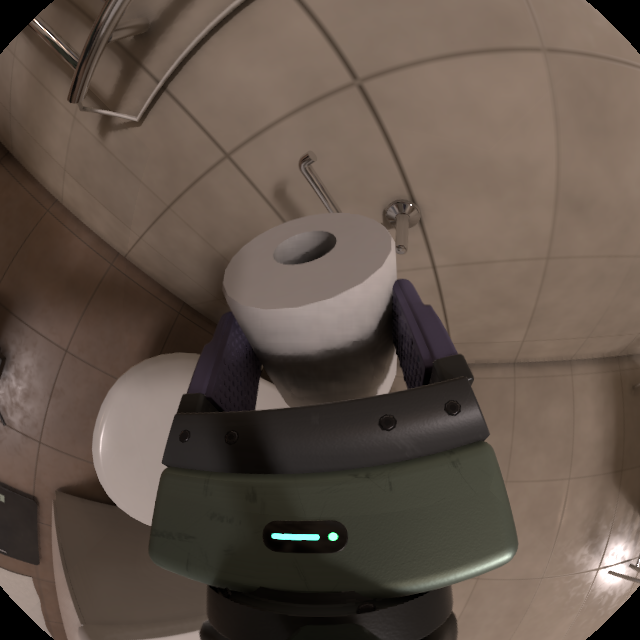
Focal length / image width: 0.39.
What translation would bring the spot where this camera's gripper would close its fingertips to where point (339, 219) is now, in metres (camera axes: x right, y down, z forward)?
(0.013, -0.064, 0.016)

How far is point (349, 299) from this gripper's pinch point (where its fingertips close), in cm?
4.4

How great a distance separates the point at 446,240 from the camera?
32.2 centimetres

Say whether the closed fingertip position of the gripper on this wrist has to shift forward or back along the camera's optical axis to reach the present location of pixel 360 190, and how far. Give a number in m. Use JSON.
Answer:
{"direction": "forward", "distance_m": 0.162}

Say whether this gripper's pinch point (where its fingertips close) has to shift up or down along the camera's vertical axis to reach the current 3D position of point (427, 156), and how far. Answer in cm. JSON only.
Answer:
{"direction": "up", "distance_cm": 18.6}

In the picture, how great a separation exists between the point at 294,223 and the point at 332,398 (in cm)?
11.3

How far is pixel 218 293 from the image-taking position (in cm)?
67.5

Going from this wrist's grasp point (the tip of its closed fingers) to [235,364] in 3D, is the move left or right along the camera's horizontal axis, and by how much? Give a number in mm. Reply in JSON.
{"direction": "left", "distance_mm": 38}

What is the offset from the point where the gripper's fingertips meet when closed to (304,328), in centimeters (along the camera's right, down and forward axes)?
(-0.5, 0.1, -3.9)

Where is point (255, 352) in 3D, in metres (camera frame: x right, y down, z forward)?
(-0.034, 0.017, 0.129)

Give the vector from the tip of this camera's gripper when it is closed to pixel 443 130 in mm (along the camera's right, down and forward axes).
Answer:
(130, -200, 56)

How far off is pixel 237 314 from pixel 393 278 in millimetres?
71

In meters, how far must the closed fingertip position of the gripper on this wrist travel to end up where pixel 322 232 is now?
0.053

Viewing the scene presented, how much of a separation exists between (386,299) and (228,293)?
0.070 metres

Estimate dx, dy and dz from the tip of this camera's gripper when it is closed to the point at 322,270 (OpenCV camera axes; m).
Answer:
(0.002, -0.023, -0.027)

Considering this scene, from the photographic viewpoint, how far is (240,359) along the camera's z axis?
0.116 meters

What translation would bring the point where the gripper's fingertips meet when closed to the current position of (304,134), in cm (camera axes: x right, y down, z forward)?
(-1.7, -21.8, 10.5)

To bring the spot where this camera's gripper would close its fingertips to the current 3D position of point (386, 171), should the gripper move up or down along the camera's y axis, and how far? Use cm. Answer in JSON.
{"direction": "up", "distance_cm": 18.0}

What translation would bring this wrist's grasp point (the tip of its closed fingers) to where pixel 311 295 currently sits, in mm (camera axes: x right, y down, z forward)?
(-2, -11, -39)

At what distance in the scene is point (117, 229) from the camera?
0.485m
